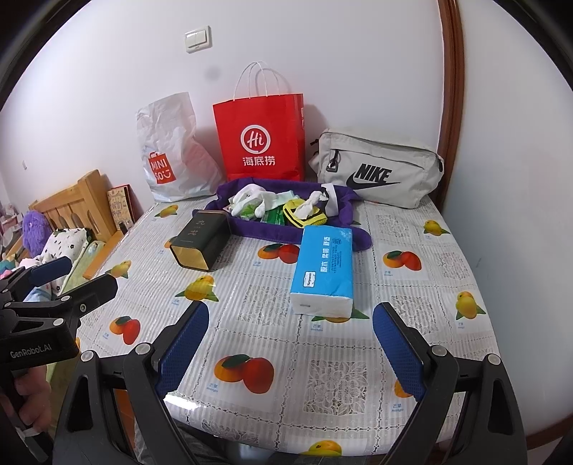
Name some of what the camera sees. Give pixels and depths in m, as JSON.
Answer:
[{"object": "blue tissue pack", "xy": [324, 267], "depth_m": 0.322}]

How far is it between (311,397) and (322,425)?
0.139ft

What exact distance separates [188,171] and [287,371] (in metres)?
0.551

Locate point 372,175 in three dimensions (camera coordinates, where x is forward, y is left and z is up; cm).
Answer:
(52.3, -21.1, 17.4)

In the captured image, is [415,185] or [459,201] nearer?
[415,185]

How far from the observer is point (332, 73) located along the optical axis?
504 mm

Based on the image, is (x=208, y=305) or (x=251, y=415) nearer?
(x=251, y=415)

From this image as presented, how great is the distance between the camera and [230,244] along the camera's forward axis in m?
0.463

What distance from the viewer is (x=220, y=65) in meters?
0.499

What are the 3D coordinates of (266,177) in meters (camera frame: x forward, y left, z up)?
(0.619, 0.072, 0.190)

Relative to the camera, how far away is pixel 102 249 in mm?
793

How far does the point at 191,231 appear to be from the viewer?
403mm

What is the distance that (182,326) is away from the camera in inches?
3.29

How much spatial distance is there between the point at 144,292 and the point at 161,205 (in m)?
0.373

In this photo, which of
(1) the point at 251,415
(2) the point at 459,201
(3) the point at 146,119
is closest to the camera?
(1) the point at 251,415

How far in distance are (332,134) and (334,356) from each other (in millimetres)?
532

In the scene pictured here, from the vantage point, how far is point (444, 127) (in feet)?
1.723

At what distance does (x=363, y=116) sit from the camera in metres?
0.583
